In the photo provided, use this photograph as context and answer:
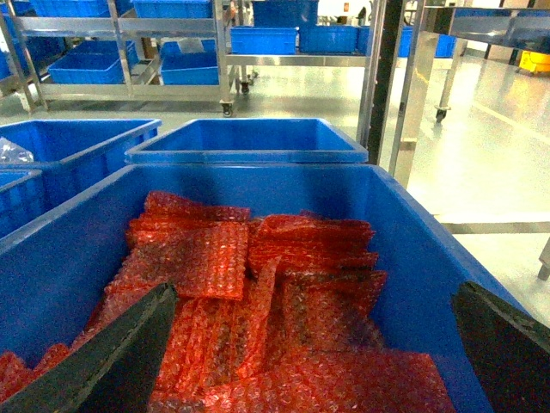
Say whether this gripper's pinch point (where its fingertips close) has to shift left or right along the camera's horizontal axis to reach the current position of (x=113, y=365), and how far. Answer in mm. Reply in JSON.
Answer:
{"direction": "left", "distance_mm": 42}

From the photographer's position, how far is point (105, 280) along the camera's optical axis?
368 millimetres

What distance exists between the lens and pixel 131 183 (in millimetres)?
443

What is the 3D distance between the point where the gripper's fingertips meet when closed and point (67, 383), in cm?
6.2

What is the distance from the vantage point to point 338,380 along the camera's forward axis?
0.219 m

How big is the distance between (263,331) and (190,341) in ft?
0.192

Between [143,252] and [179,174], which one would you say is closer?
[143,252]

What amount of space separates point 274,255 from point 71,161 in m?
0.347

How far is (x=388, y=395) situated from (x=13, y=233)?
0.298 m

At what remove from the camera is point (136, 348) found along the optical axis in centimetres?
7.5

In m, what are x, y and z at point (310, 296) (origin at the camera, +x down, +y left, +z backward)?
(0.088, -0.031, -0.362)

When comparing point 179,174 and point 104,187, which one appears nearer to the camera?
point 104,187

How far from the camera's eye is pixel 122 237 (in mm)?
409

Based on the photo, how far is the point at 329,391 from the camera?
0.211 meters

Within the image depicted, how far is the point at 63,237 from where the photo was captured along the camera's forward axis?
0.999 feet

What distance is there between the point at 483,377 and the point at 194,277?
0.288m

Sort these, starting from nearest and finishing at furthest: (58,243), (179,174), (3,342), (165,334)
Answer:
(165,334), (3,342), (58,243), (179,174)

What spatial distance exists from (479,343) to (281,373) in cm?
16.8

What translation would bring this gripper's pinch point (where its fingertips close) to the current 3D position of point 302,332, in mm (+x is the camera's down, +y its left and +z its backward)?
(83, -9, -203)

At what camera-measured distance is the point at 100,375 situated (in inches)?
2.50

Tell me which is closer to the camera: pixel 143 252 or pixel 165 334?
pixel 165 334

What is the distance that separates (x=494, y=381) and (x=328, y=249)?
1.021 ft

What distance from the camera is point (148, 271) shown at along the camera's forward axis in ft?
1.166

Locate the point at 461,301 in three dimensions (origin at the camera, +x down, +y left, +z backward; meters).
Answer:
(0.025, -0.051, -0.097)

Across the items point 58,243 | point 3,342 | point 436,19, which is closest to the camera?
point 3,342

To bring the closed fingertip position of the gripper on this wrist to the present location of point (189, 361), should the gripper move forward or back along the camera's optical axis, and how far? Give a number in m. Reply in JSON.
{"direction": "forward", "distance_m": 0.155}

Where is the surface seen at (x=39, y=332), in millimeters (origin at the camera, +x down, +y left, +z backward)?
(94, 191, -269)
